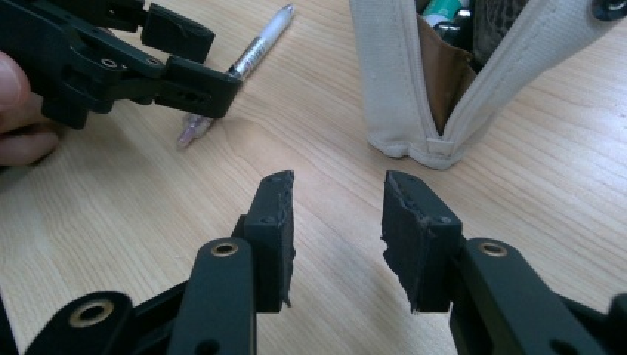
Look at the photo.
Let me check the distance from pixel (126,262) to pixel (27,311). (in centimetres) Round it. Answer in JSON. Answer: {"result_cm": 4}
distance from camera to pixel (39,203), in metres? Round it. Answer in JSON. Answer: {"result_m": 0.16}
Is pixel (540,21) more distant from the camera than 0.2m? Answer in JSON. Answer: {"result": false}
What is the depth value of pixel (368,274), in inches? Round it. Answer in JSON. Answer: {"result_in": 5}
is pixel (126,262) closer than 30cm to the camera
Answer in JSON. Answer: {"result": true}
